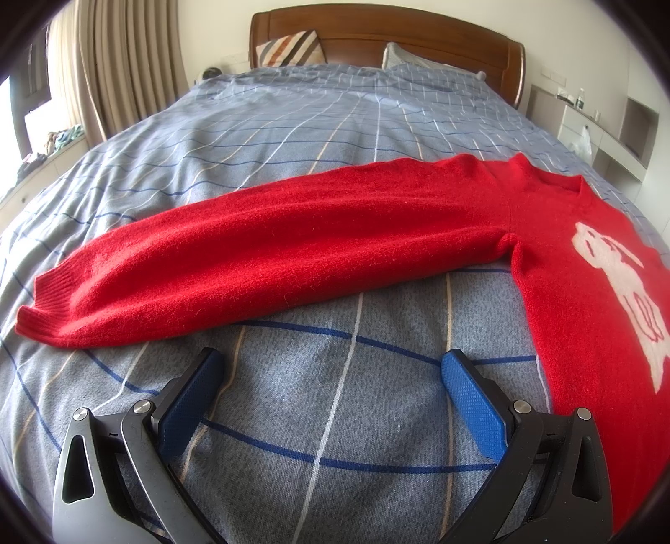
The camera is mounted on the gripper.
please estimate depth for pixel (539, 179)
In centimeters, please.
22.3

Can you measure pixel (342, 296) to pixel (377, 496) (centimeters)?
7.8

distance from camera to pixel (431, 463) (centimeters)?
6.2

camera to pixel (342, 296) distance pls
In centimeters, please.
10.6

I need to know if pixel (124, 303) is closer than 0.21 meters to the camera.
yes

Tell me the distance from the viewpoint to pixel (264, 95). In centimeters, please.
55.4

